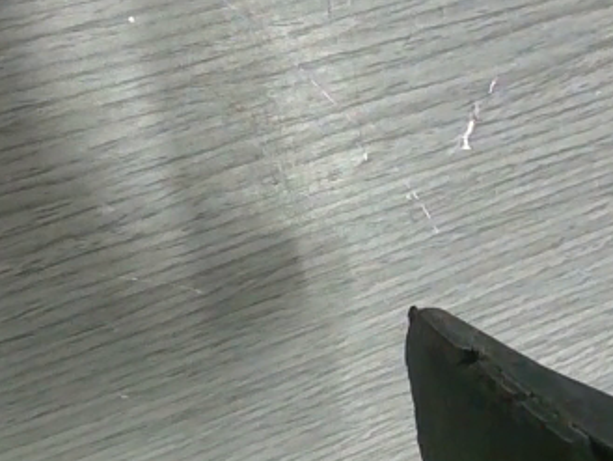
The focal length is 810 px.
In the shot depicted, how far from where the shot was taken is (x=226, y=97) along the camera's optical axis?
0.157 meters

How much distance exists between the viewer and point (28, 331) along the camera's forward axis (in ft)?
0.493

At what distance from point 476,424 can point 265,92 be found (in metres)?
0.077

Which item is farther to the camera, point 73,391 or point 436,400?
point 73,391

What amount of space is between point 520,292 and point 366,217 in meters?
0.048

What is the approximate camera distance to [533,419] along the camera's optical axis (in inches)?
3.76

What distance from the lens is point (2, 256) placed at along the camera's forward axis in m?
0.145

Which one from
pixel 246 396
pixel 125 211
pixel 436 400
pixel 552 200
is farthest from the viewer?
pixel 552 200

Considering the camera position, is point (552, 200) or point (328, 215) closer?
point (328, 215)

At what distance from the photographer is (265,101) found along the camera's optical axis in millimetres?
160

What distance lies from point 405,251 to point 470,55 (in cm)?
4.5

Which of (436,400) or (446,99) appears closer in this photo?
(436,400)

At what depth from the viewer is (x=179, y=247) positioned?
16.0cm

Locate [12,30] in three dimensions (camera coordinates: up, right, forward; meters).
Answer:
(0.035, -0.052, 0.136)

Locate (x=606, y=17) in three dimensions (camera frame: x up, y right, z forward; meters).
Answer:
(0.048, 0.067, 0.192)

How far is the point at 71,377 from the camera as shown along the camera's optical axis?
0.156 metres

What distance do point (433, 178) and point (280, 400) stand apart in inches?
2.33

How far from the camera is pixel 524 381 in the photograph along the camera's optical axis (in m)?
0.107

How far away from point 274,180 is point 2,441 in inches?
2.97

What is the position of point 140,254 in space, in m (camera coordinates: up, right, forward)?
(-0.005, -0.033, 0.157)

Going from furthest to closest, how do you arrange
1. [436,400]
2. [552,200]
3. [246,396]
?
[552,200]
[246,396]
[436,400]

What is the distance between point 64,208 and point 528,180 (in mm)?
107

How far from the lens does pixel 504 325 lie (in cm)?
20.1
